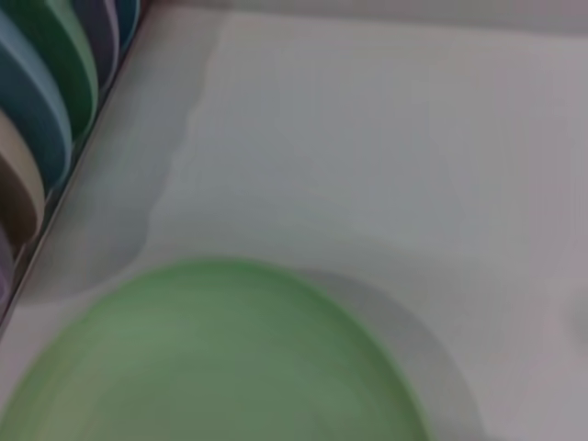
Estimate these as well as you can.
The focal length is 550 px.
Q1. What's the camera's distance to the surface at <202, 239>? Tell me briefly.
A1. The camera sees the surface at <202, 239> at a depth of 321 mm.

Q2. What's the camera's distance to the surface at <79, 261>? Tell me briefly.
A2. The camera sees the surface at <79, 261> at a depth of 327 mm.

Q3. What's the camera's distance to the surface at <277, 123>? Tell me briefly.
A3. The camera sees the surface at <277, 123> at a depth of 353 mm.

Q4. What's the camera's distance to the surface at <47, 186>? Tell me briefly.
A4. The camera sees the surface at <47, 186> at a depth of 318 mm.

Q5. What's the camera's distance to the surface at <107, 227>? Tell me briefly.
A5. The camera sees the surface at <107, 227> at a depth of 335 mm.

